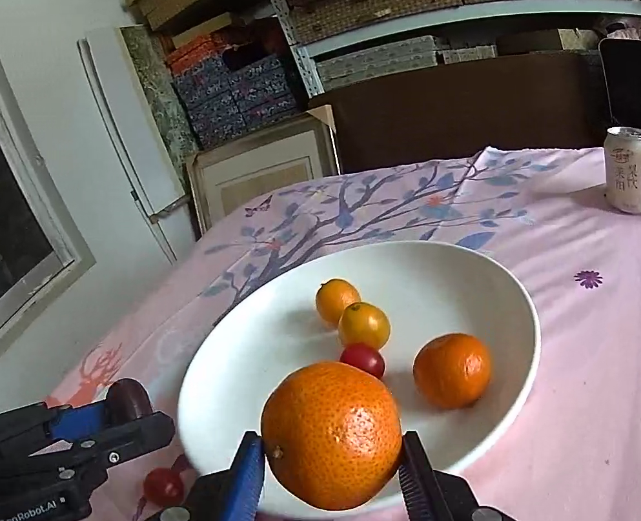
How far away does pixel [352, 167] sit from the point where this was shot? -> 1.314m
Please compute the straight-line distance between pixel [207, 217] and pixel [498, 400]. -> 1.516m
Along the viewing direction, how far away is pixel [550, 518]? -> 0.138m
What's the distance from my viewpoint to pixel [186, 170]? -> 1.639m
